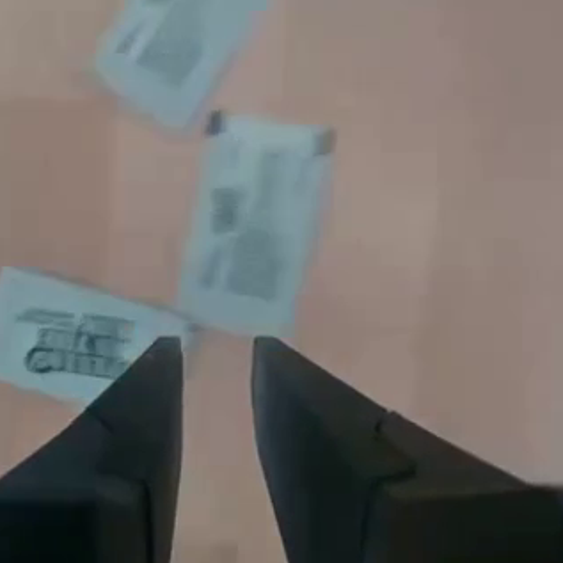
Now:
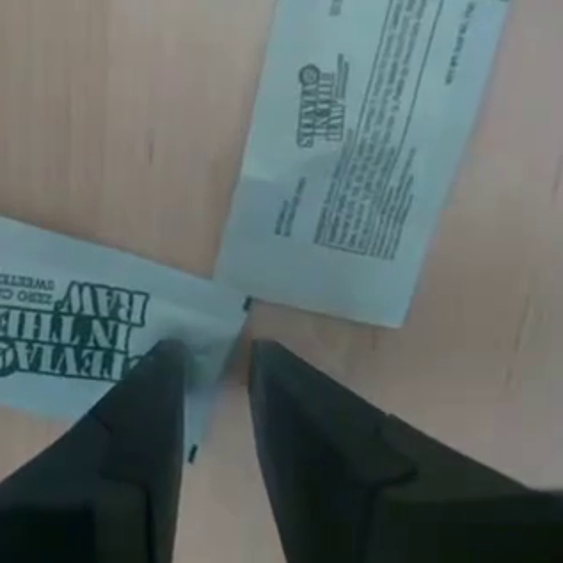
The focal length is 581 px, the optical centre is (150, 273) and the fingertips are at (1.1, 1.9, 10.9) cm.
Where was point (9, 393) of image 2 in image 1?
[47, 384]
